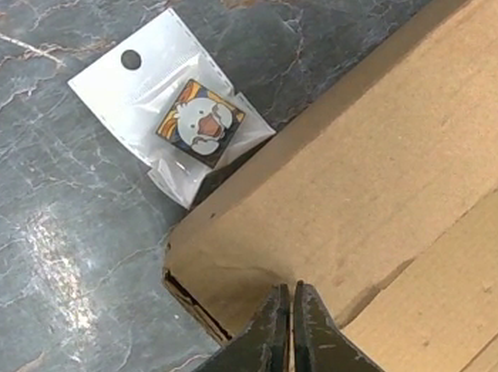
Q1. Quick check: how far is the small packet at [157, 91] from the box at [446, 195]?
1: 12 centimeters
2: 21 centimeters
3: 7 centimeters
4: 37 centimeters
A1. 1

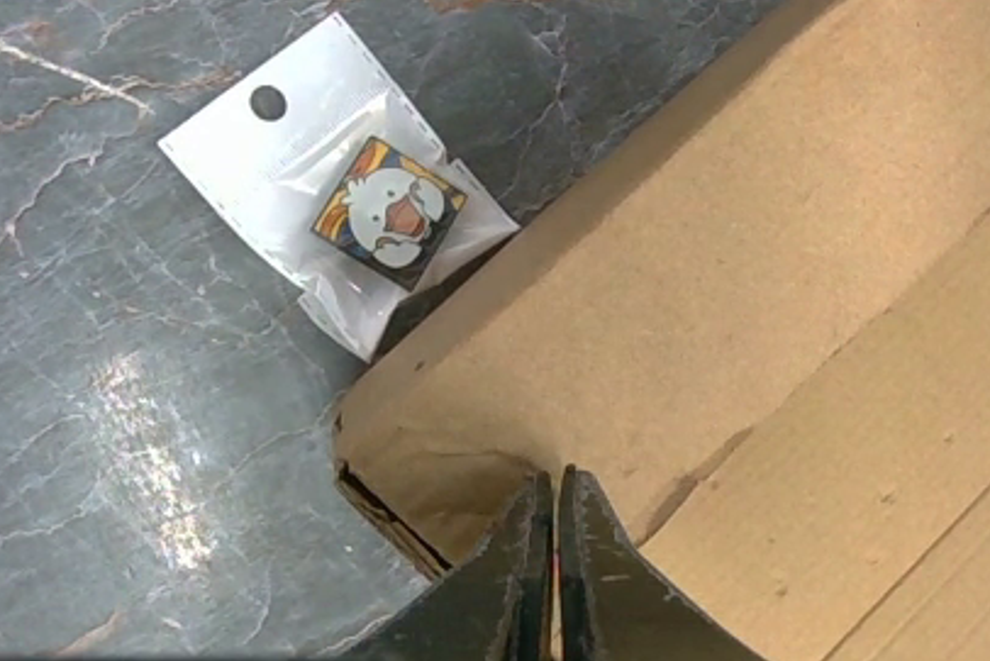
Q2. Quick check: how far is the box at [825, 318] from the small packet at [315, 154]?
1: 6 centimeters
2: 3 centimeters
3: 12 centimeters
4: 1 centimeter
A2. 3

